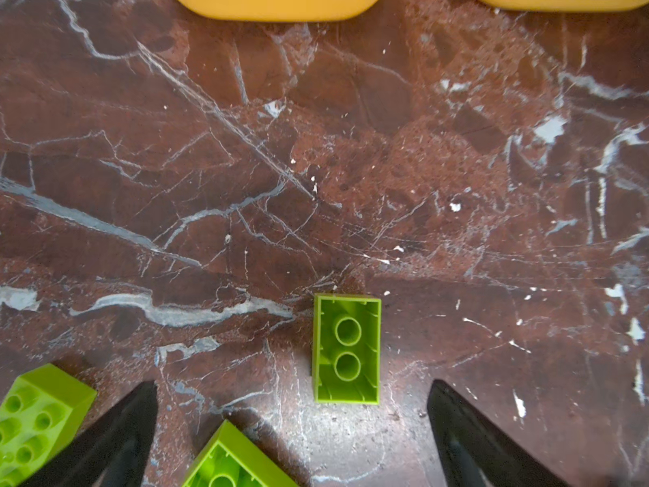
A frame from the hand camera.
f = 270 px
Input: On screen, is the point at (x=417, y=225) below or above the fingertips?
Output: above
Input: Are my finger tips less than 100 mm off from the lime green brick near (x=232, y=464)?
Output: yes
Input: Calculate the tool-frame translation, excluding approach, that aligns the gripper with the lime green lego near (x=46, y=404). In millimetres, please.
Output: left by 120 mm, then down by 39 mm
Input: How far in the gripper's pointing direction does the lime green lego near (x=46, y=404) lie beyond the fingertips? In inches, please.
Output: about 1.0 in
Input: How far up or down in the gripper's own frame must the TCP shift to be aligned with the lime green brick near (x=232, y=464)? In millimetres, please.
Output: down by 64 mm
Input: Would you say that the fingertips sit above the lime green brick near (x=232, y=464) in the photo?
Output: yes
